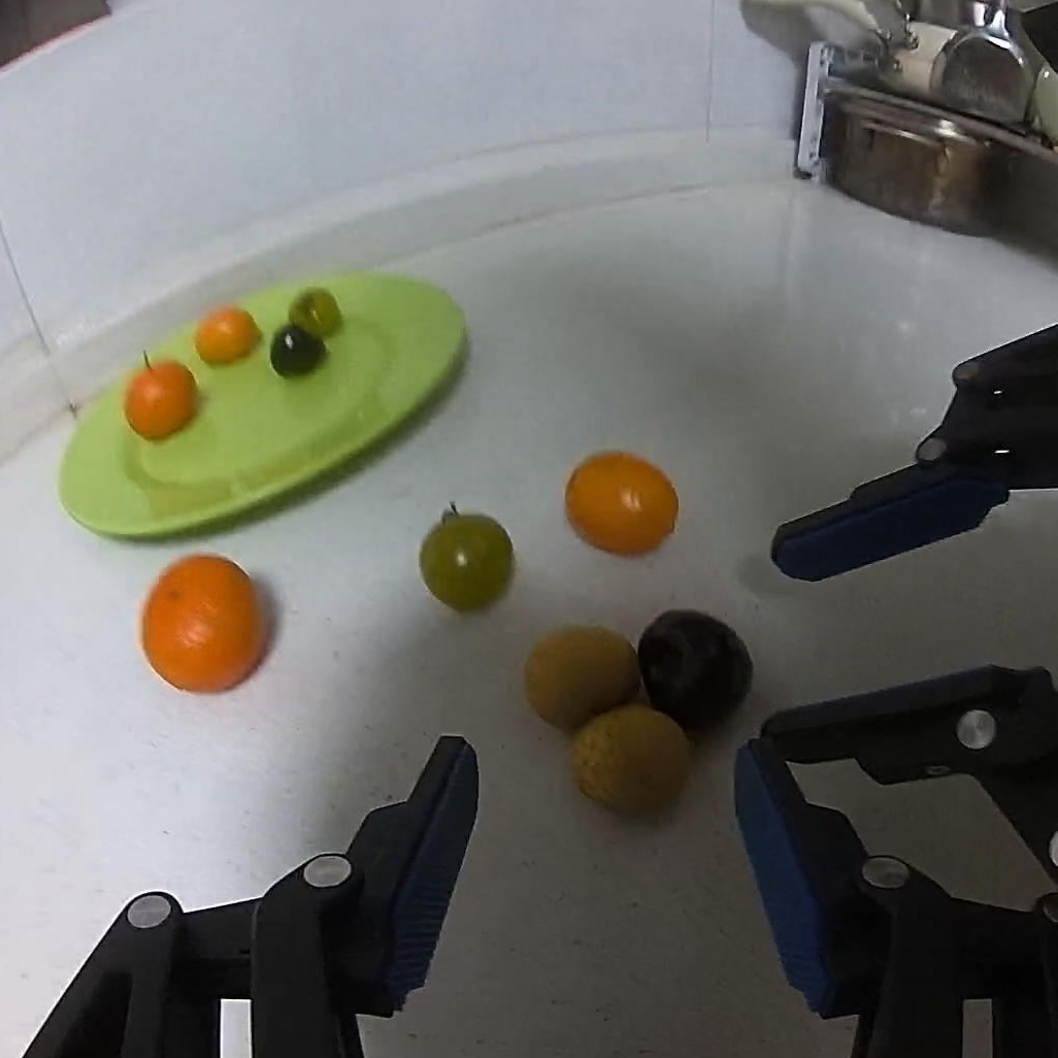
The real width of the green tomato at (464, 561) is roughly 2.7 centimeters.
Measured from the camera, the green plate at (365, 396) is 25.7 centimeters away.
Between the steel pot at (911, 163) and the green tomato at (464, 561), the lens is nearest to the green tomato.
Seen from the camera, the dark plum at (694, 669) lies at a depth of 14.8 centimeters.
